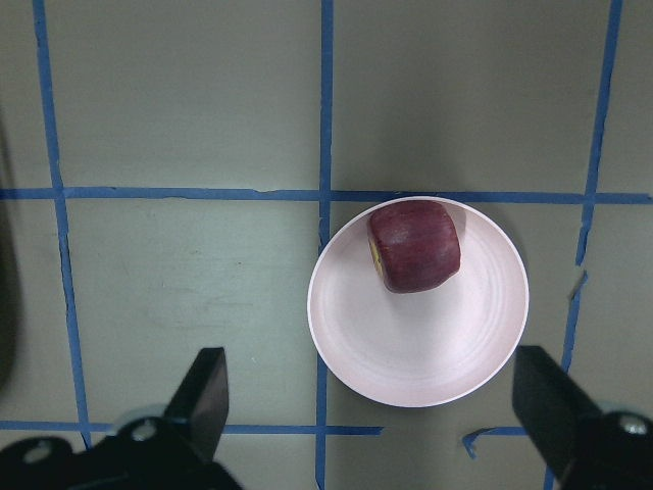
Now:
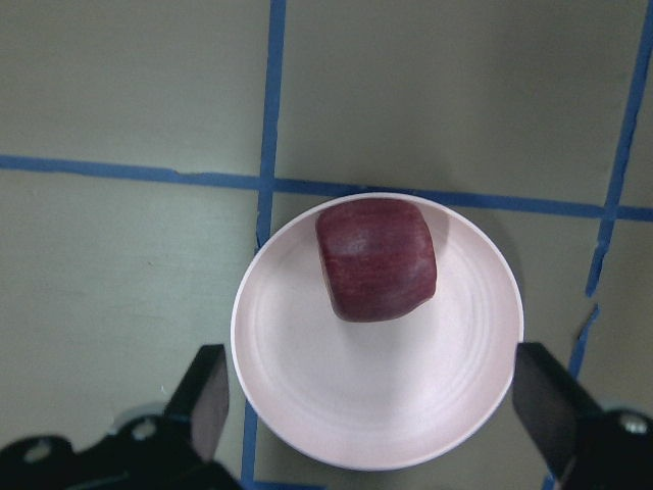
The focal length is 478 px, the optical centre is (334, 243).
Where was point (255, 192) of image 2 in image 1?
[317, 202]
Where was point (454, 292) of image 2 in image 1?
[473, 268]
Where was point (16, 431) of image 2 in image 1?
[141, 400]
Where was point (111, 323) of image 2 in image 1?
[211, 310]
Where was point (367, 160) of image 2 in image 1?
[400, 172]
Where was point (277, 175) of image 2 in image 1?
[332, 188]
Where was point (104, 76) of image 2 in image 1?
[201, 124]
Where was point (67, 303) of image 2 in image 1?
[178, 297]
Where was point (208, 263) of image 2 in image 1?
[283, 259]
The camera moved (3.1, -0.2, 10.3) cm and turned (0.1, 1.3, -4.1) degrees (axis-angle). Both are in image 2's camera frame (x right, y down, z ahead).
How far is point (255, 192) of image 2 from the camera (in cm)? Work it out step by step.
Match in image 1: (317, 202)
Lens distortion: small
Corrected for the turn = (317, 202) rotated by (-0.1, -1.3, 4.1) degrees = (309, 201)
Parallax in x = 309 - 255 = 54 px
Pixels from centre = 309 - 334 = -25 px
Depth = (focal length * move right - pixels from centre * move ahead) / parallax = (478 * 3.1 - (-25) * 10.3) / 54 = (1481.8 - (-257.5)) / 54 = 1739.3 / 54 = 32.2 cm
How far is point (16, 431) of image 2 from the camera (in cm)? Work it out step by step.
Match in image 1: (141, 400)
Lens distortion: small
Corrected for the turn = (141, 400) rotated by (-0.1, -1.3, 4.1) degrees = (117, 388)
Parallax in x = 117 - 16 = 101 px
Pixels from centre = 117 - 334 = -217 px
Depth = (focal length * move right - pixels from centre * move ahead) / parallax = (478 * 3.1 - (-217) * 10.3) / 101 = (1481.8 - (-2235.1)) / 101 = 3716.9 / 101 = 36.8 cm
